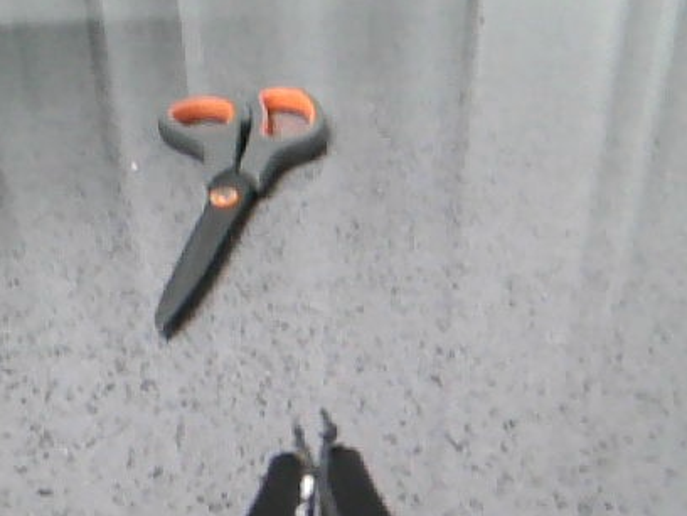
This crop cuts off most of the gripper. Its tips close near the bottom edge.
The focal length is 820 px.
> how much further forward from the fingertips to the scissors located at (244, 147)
26.4 centimetres
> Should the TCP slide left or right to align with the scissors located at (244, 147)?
Left
